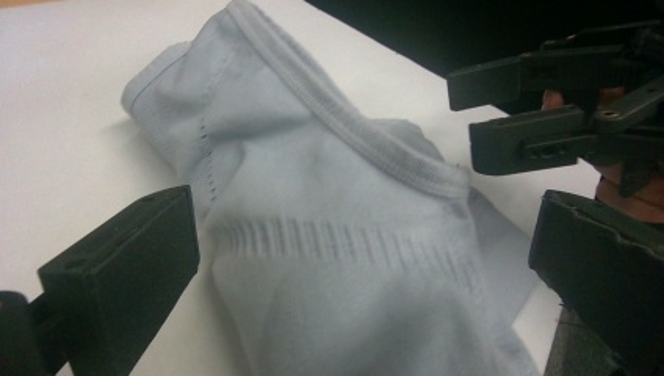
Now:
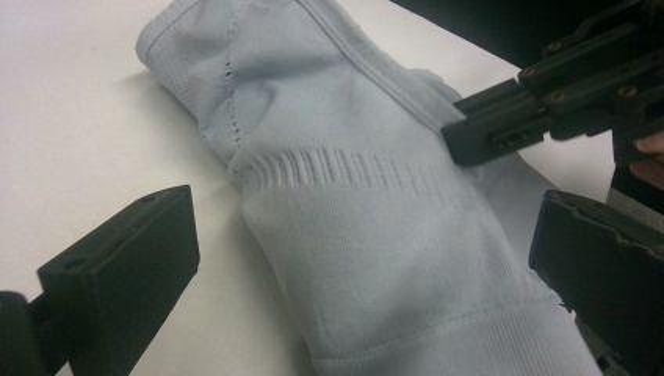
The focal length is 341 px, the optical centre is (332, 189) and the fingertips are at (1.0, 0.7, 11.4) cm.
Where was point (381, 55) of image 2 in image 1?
[349, 111]
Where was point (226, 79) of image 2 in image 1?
[202, 141]
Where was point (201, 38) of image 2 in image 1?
[178, 100]
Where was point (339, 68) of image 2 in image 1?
[308, 127]
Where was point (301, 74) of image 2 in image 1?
[273, 134]
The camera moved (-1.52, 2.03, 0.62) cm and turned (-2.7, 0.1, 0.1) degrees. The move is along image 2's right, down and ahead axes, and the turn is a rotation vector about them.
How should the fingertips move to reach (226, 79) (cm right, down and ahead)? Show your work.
Same point in image 1: (202, 141)
Lens distortion: small
Corrected for the turn = (202, 141) rotated by (2.7, -0.1, -0.1) degrees = (200, 125)
Parallax in y = 125 - 79 = 46 px
Pixels from centre = 125 - 189 = -64 px
Depth = (focal length · move down - pixels from centre · move ahead) / parallax = (341 · 2.03 - (-64) · 0.62) / 46 = (692.23 - (-39.68)) / 46 = 731.91 / 46 = 15.9 cm
Right of the camera = (x - centre x) · depth / focal length = (226 - 332) · 15.9 / 341 = -4.9 cm
Down from the camera = (y - centre y) · depth / focal length = (79 - 189) · 15.9 / 341 = -5.1 cm
From the fingertips = (right, down, depth) - fingertips = (-4.9, -5.1, 15.9) - (1.0, 0.7, 11.4) = (-5.9, -5.8, 4.5) cm
Is that point where the fingertips would close? no
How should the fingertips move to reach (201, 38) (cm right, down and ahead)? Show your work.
Same point in image 1: (178, 100)
Lens distortion: small
Corrected for the turn = (178, 100) rotated by (2.7, -0.1, -0.1) degrees = (175, 83)
Parallax in y = 83 - 38 = 45 px
Pixels from centre = 83 - 189 = -106 px
Depth = (focal length · move down - pixels from centre · move ahead) / parallax = (341 · 2.03 - (-106) · 0.62) / 45 = (692.23 - (-65.72)) / 45 = 757.95 / 45 = 16.8 cm
Right of the camera = (x - centre x) · depth / focal length = (201 - 332) · 16.8 / 341 = -6.5 cm
Down from the camera = (y - centre y) · depth / focal length = (38 - 189) · 16.8 / 341 = -7.4 cm
From the fingertips = (right, down, depth) - fingertips = (-6.5, -7.4, 16.8) - (1.0, 0.7, 11.4) = (-7.5, -8.1, 5.4) cm
Is that point where the fingertips would close? no
